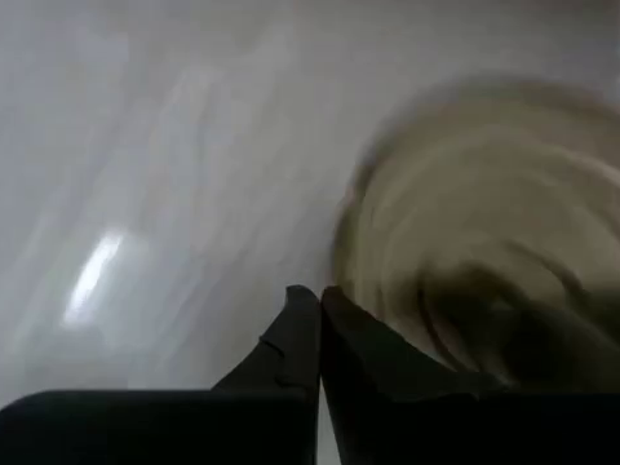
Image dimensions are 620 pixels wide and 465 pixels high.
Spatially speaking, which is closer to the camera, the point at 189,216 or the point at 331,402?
the point at 331,402

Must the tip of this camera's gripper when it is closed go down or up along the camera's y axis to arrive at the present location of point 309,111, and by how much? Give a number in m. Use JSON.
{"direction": "up", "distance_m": 0.058}

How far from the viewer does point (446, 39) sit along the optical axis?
0.493 feet

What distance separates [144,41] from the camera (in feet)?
0.39

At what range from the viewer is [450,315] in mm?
142

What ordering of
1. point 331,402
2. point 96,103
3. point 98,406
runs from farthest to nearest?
1. point 96,103
2. point 331,402
3. point 98,406

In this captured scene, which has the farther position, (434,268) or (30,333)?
(434,268)

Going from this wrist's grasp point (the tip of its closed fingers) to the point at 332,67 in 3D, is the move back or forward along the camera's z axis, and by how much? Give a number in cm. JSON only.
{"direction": "forward", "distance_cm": 2.6}

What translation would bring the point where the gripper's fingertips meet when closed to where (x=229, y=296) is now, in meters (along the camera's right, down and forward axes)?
(-0.024, -0.002, 0.007)

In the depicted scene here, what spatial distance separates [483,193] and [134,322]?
118 millimetres

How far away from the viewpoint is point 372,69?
0.14m

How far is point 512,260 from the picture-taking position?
144 mm

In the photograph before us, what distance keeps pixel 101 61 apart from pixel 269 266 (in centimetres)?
7.6

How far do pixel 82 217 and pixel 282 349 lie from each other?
7.3 cm

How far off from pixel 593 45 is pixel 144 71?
16.7 cm

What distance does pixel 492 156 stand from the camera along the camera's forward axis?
0.487 ft

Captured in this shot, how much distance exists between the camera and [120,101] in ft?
0.38

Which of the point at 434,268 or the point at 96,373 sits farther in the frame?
the point at 434,268

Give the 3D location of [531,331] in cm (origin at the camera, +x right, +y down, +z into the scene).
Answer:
(7.2, 3.2, 14.1)

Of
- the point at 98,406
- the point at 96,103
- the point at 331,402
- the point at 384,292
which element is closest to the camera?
the point at 98,406

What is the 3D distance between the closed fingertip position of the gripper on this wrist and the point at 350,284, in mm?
28

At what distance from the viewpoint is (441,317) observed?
0.14 metres

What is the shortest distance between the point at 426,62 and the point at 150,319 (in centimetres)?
12.2

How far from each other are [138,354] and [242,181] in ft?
0.18

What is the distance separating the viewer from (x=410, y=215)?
0.14m

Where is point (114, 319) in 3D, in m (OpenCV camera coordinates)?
(-0.052, 0.023, 0.108)

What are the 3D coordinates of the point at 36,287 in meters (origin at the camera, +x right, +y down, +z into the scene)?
(-0.071, 0.014, 0.103)
